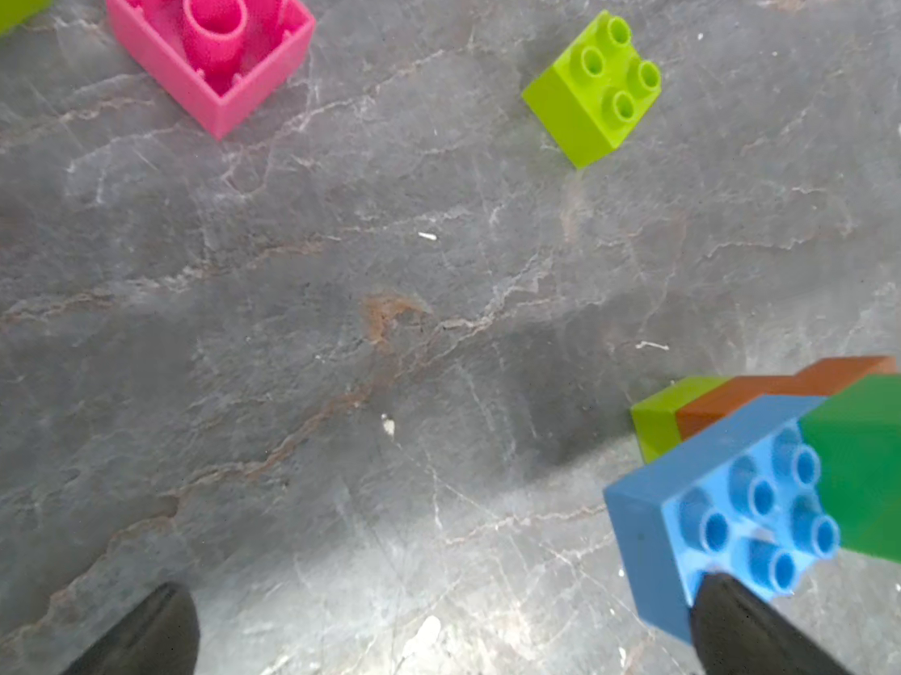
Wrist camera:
State the lateral offset of the blue brick at (721, 508) with respect to the gripper tips.
A) right 6.2 cm B) left 6.2 cm
A
In the wrist cam, what up/down offset separates the end effector's pointing axis from the pink brick at (209, 20)?
A) down 8.6 cm B) up 8.6 cm
B
What forward distance along the approach axis separates the fingertips from the blue brick at (721, 508)?
A) 2.5 cm B) 4.5 cm
A
Give the straight-line distance between the green square lego brick at (591, 94) and the tool tip.
A) 4.0 cm B) 14.2 cm C) 7.6 cm
B
Left/right offset of the pink brick at (209, 20) with respect to the end effector?
A) left 5.4 cm B) right 5.4 cm
A
